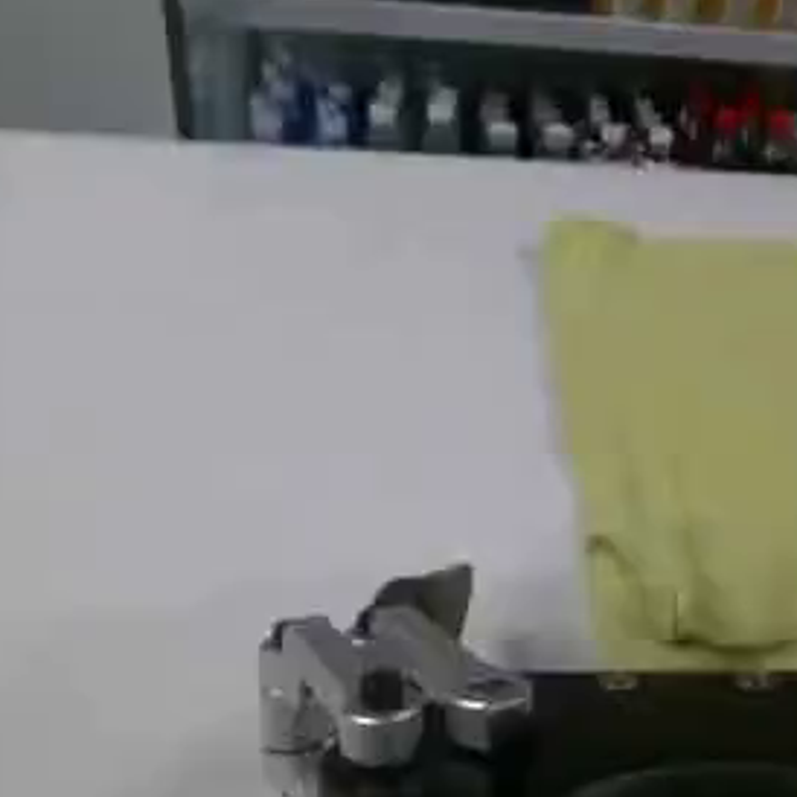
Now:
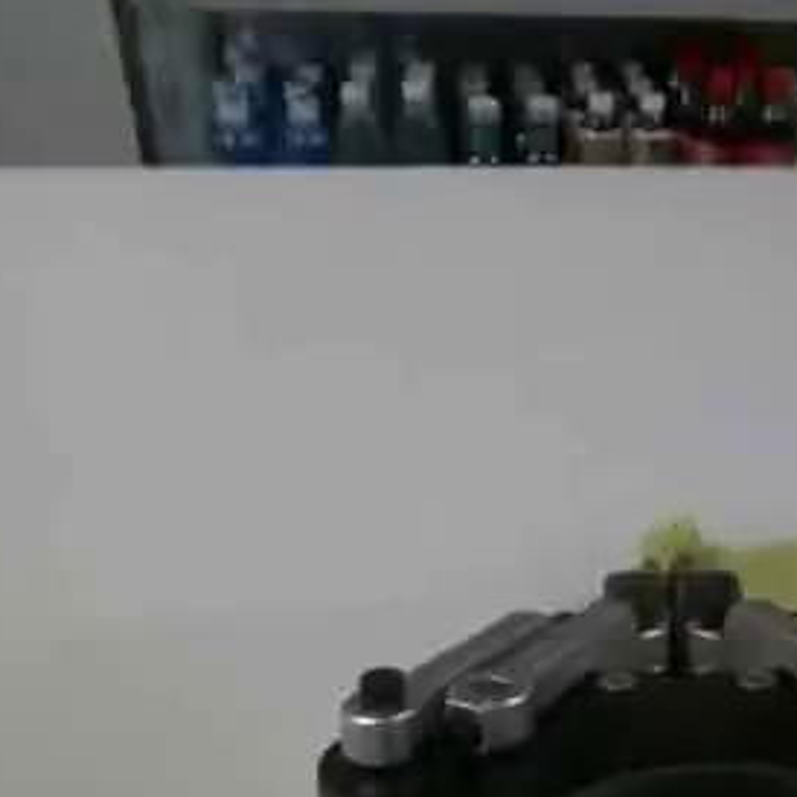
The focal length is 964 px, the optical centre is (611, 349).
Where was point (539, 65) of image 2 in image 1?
[557, 96]
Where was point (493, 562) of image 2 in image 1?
[505, 452]
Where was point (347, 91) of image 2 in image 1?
[375, 110]
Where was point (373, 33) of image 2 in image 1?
[401, 61]
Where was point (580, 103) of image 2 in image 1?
[593, 132]
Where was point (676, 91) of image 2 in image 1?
[684, 127]
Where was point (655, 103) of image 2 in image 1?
[664, 136]
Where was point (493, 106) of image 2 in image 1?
[511, 131]
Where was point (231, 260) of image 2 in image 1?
[288, 222]
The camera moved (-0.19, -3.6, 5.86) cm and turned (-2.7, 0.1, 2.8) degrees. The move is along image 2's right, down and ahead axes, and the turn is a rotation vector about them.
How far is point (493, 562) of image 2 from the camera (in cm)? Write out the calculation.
Same point in image 1: (505, 452)
Lens distortion: small
Without the rotation = (505, 452) rotated by (2.7, -0.1, -2.8) degrees = (508, 411)
Parallax in y = 411 − 562 = -151 px
Pixels from centre = 411 − 349 = 62 px
Depth = (focal length × move down − pixels from centre × move ahead) / parallax = (964 × (-3.6) − 62 × 5.86) / (-151) = (-3470.4 − 363.32) / (-151) = -3833.72 / (-151) = 25.4 cm
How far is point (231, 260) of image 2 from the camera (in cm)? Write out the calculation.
Same point in image 1: (288, 222)
Lens distortion: small
Without the rotation = (288, 222) rotated by (2.7, -0.1, -2.8) degrees = (277, 192)
Parallax in y = 192 − 260 = -68 px
Pixels from centre = 192 − 349 = -157 px
Depth = (focal length × move down − pixels from centre × move ahead) / parallax = (964 × (-3.6) − (-157) × 5.86) / (-68) = (-3470.4 − (-920.02)) / (-68) = -2550.38 / (-68) = 37.5 cm
